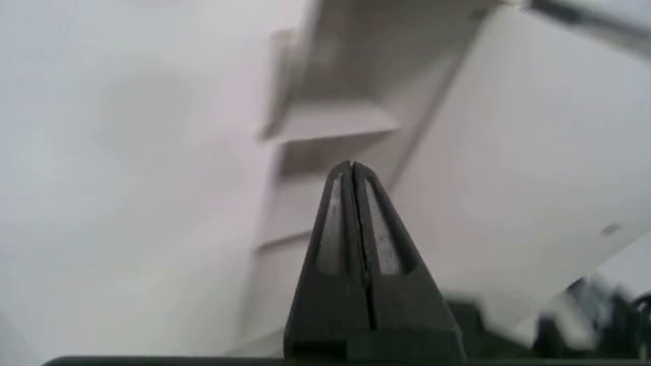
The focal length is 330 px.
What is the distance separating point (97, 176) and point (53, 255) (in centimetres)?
6.5

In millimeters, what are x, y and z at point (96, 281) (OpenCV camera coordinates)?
(-176, 73, 252)

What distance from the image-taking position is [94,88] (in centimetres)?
19.6

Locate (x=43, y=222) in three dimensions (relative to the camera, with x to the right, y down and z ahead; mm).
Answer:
(-181, 23, 210)

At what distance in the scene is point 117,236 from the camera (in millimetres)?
245

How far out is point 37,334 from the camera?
0.24m

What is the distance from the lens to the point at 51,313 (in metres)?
0.24

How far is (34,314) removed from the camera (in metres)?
0.24

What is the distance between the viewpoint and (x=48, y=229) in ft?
0.70

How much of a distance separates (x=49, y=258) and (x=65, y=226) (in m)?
0.03

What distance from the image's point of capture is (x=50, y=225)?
8.40 inches

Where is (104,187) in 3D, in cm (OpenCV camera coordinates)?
(-15.0, 0.1, 22.3)

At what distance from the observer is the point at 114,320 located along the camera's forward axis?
0.910 feet

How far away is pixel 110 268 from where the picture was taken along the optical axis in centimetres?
25.4
